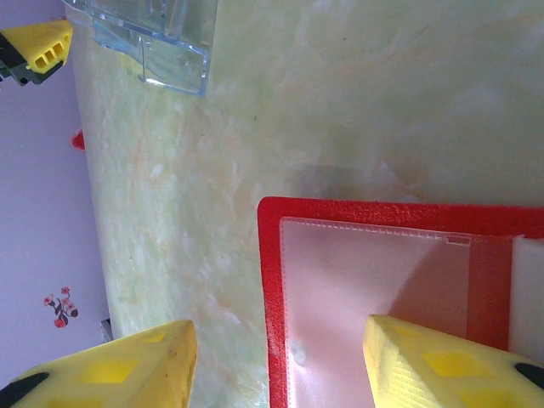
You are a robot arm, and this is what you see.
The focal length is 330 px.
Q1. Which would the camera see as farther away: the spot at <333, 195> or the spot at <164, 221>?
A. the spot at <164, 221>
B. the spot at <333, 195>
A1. A

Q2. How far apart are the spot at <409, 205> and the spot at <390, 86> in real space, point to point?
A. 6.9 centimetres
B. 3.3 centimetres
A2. B

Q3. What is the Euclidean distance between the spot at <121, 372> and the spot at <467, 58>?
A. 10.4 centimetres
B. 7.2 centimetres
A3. A

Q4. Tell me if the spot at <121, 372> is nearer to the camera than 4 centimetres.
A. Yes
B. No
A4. B

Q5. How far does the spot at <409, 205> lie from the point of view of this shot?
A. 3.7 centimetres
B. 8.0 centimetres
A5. B

